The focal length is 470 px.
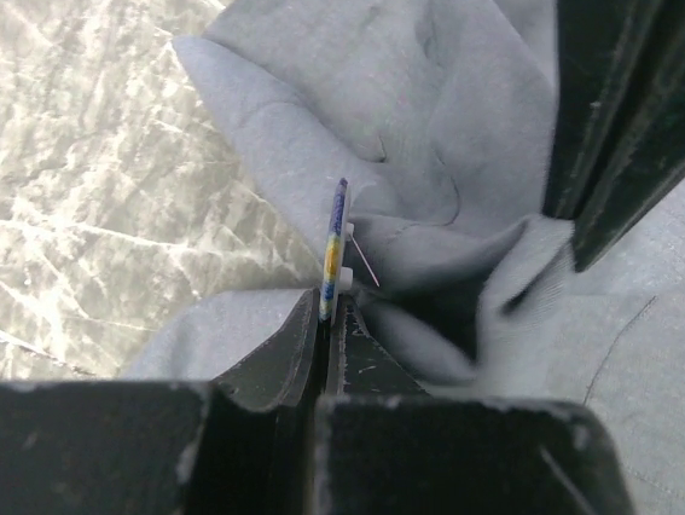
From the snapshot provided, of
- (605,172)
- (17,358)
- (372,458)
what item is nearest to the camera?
(372,458)

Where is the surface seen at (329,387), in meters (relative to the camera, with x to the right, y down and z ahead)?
(-0.002, 0.022, 0.082)

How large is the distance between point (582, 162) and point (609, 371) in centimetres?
17.4

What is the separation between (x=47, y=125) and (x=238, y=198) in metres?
0.123

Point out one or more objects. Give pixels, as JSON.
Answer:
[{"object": "brooch", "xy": [334, 239]}]

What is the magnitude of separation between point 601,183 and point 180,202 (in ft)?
0.716

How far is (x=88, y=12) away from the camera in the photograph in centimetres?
27.6

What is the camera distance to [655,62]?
0.060 metres

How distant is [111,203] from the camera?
259mm

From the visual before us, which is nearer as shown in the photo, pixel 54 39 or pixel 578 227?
pixel 578 227

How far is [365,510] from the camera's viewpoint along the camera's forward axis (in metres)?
0.029

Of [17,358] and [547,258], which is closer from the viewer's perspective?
[547,258]

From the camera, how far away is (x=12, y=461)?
3.1 centimetres

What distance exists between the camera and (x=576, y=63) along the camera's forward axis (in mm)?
67

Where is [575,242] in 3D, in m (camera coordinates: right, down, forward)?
(0.048, -0.003, 0.097)

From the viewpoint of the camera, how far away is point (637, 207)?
8.1 cm

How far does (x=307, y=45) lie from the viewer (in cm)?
25.7

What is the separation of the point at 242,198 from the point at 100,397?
0.224m
